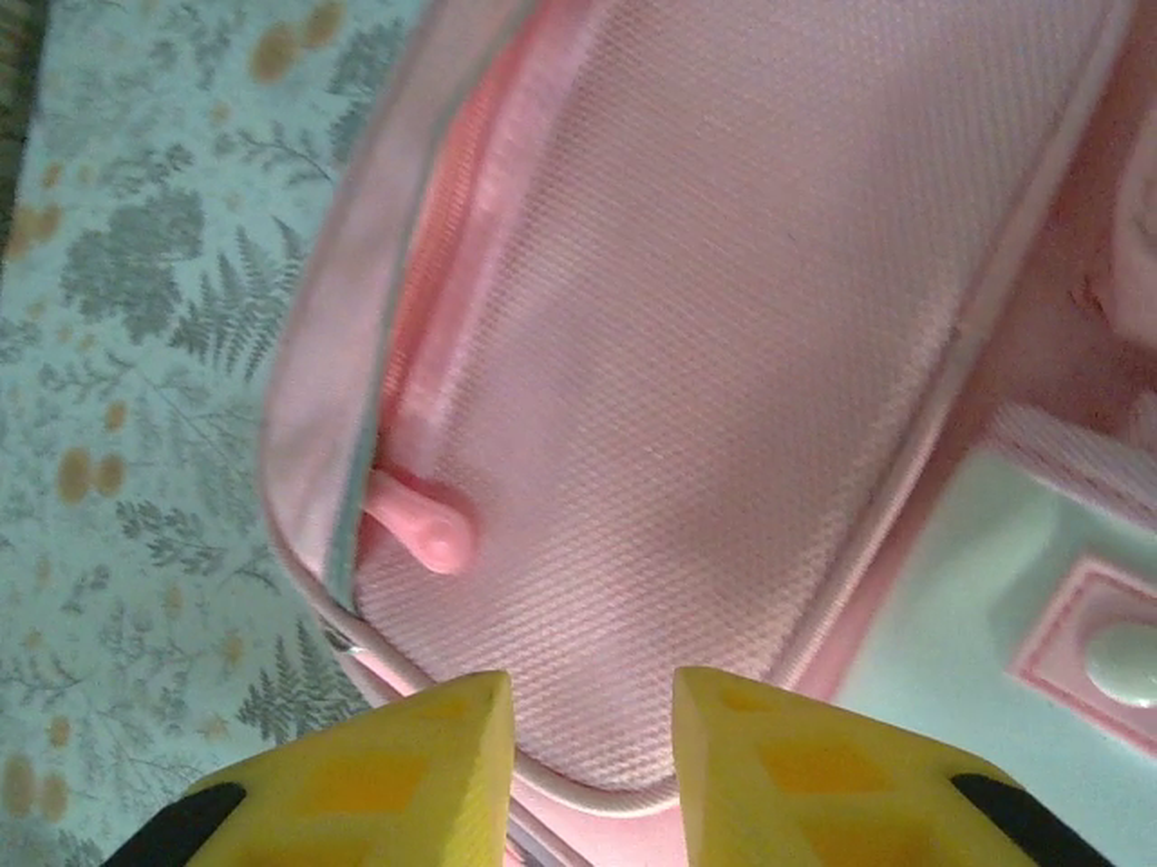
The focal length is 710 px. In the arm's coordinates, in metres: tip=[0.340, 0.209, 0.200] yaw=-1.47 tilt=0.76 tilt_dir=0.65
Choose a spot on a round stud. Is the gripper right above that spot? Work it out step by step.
Round stud: pixel (1130, 660)
Spot straight below the gripper: (705, 656)
Error right in the picture ≈ 0.070 m
Error up in the picture ≈ 0.000 m
Picture right, in the arm's axes = (cos(yaw), sin(yaw)) = (cos(-1.47), sin(-1.47)) = (0.101, -0.995)
Picture up, in the arm's axes = (-sin(yaw), cos(yaw)) = (0.995, 0.101)
Move = error right · picture right + error up · picture up = 0.070 · (0.101, -0.995) + 0.000 · (0.995, 0.101) = (0.007, -0.070) m
New position = tip + move = (0.340, 0.209) + (0.007, -0.070) = (0.347, 0.139) m
Distance to move = √(0.007² + (-0.070)²) = 0.070 m
Lined up (within 0.02 m)? 0.070 ≥ 0.02, so no
